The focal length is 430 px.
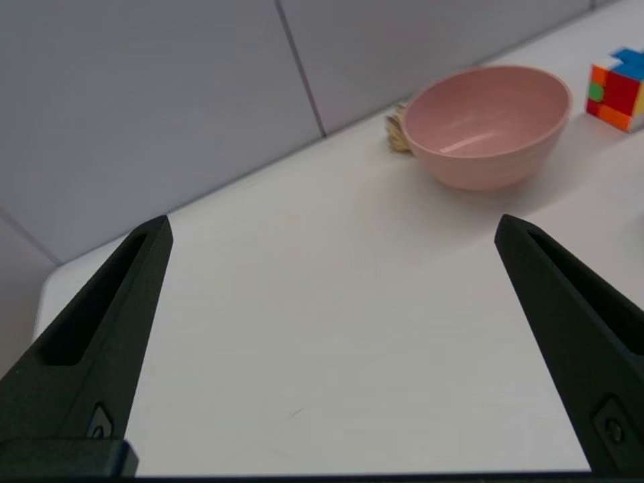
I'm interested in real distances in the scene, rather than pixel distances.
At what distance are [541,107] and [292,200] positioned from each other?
0.280 m

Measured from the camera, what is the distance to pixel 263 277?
44.9 cm

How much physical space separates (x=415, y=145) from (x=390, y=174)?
101 mm

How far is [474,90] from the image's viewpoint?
46.7 cm

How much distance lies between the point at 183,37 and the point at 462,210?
0.338 metres

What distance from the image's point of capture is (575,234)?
1.241ft

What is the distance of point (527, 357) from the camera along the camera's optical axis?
32.0 cm

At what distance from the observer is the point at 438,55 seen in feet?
1.875

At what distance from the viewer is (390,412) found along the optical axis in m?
0.321

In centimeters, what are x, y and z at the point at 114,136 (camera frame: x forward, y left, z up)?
(48.6, 23.8, 12.0)

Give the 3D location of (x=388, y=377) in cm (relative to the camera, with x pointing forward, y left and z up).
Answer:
(34.0, -5.2, -10.7)

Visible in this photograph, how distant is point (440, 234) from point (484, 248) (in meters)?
0.044

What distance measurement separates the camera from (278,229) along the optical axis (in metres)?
0.494

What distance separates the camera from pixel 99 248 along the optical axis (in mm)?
572

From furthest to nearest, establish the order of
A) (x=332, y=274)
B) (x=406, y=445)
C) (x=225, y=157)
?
1. (x=225, y=157)
2. (x=332, y=274)
3. (x=406, y=445)

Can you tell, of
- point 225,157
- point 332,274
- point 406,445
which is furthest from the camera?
point 225,157

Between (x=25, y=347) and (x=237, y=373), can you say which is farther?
(x=25, y=347)

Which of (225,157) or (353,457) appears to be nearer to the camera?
(353,457)

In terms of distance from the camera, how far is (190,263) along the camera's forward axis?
0.498 m

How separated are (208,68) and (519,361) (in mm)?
421

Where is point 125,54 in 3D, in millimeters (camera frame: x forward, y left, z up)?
(438, 202, 192)

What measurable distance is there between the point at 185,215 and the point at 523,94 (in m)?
0.419
